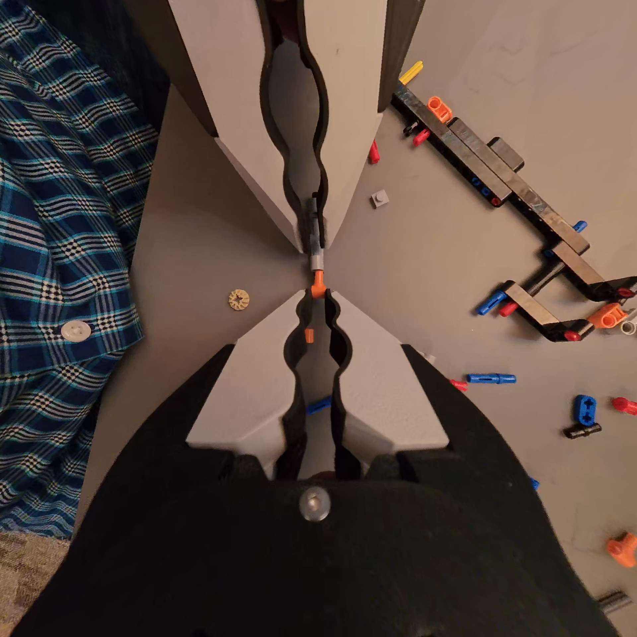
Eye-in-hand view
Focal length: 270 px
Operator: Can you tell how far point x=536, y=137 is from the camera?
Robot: 15.3 cm
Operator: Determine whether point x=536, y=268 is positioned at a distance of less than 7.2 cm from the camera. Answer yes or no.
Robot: No
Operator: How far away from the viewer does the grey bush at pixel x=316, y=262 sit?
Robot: 15.1 cm
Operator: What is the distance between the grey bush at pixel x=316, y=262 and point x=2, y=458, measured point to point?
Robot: 19.0 cm
